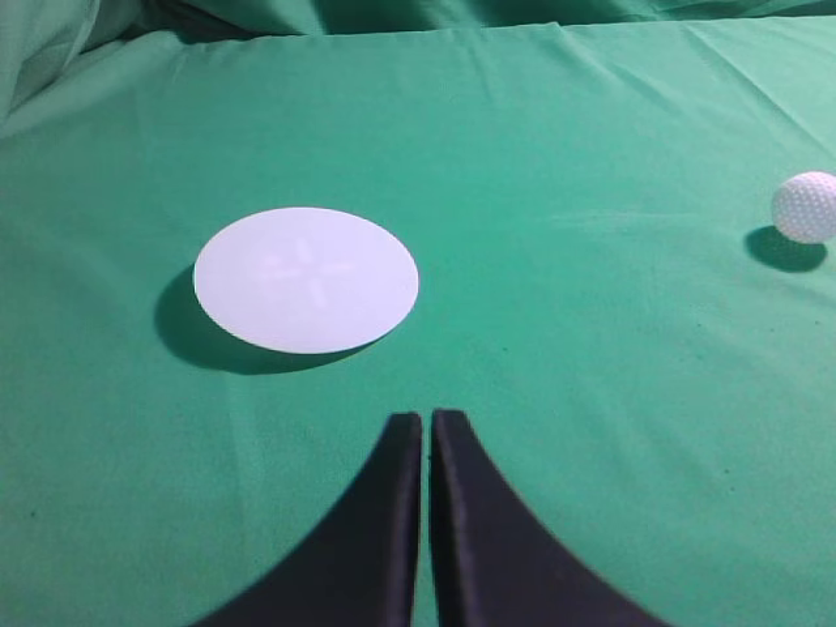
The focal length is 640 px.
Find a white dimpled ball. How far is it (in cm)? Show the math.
Position in the image: (805, 199)
Endpoints: (804, 173), (804, 243)
Span in the image = 243 - 173 = 70 px
Physical span: about 3.9 cm
Depth = focal length * physical span / span in the image = 640 * 3.9 / 70 = 35.7 cm
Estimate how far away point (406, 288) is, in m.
0.346
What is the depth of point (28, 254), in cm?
37.2
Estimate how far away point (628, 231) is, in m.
0.389
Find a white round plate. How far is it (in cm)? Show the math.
Position in the image: (297, 280)
Endpoints: (193, 280), (418, 280)
Span in the image = 418 - 193 = 225 px
Physical span: about 11.8 cm
Depth = focal length * physical span / span in the image = 640 * 11.8 / 225 = 33.6 cm
